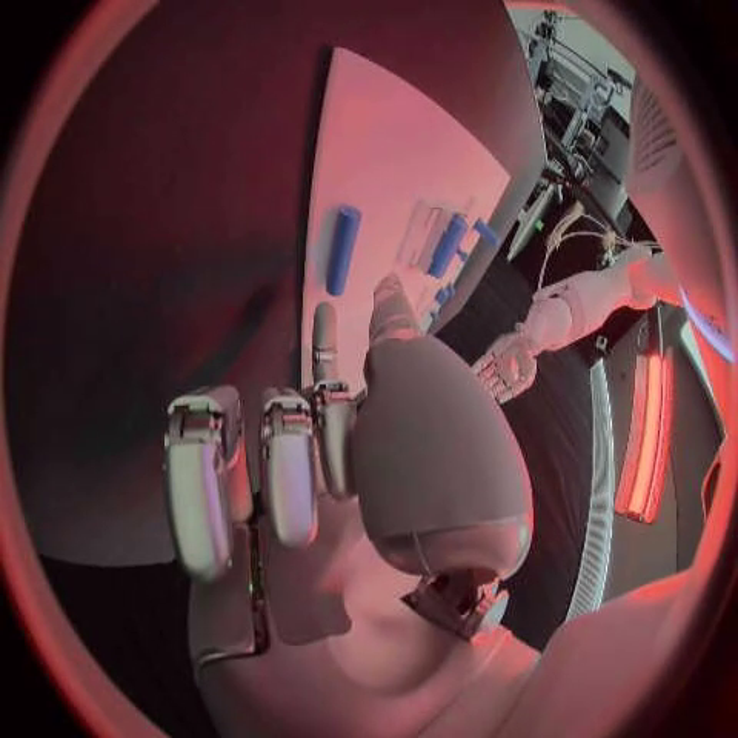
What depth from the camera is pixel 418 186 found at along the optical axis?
147 millimetres

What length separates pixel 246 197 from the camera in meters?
0.078

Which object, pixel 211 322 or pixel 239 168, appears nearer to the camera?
pixel 239 168

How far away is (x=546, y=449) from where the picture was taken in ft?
3.864

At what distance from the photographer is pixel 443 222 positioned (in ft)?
0.588

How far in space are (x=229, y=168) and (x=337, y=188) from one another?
64mm

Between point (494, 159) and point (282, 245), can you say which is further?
point (494, 159)

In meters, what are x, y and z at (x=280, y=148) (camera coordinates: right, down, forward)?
(-0.041, -0.085, 0.073)

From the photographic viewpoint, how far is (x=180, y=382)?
0.107 meters

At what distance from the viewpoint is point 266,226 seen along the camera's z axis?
0.318 ft

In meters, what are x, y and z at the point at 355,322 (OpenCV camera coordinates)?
(-0.009, -0.039, 0.220)

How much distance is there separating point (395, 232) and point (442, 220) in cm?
5.3

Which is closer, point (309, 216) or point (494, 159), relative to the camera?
point (309, 216)

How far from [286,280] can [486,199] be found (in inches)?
12.58

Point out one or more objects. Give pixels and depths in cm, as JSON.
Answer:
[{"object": "bar", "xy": [342, 248], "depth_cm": 12.3}]

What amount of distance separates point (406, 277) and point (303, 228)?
0.503 ft

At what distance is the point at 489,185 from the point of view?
0.227 meters

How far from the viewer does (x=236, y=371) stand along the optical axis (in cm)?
14.5
